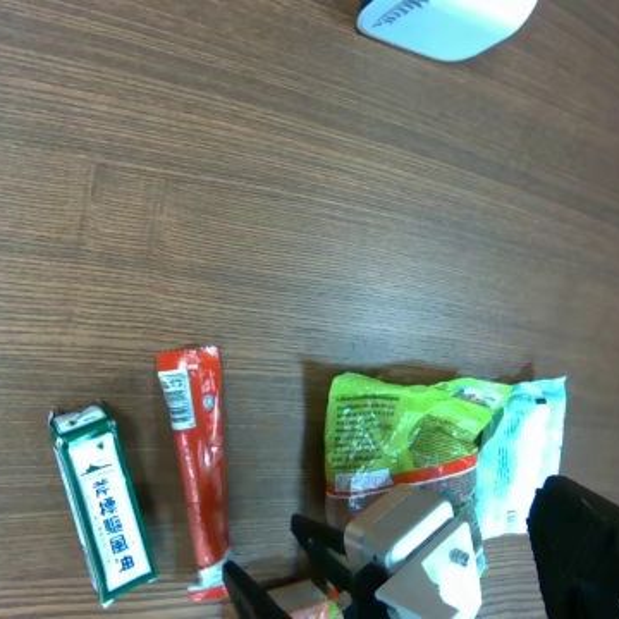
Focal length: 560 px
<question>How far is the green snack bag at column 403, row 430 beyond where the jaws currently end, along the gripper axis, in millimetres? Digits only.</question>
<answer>228</answer>
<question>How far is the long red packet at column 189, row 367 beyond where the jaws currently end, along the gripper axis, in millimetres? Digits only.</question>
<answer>190</answer>
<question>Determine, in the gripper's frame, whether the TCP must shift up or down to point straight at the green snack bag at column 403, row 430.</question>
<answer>down</answer>
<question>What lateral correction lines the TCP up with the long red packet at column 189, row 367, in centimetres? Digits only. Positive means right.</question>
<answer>-4</answer>
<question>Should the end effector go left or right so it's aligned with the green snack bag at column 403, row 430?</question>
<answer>right</answer>
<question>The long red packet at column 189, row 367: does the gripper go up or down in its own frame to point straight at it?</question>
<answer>down</answer>
